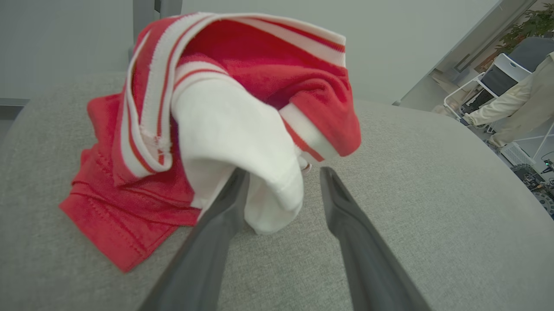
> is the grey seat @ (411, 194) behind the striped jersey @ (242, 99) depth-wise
Yes
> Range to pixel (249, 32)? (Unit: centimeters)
Its depth is about 11 cm.
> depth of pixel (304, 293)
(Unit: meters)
It's about 0.14 m away.
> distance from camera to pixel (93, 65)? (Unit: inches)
It's roughly 16 in from the lens.
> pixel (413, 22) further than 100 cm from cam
No
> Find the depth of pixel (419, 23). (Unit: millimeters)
I'd estimate 640 mm.
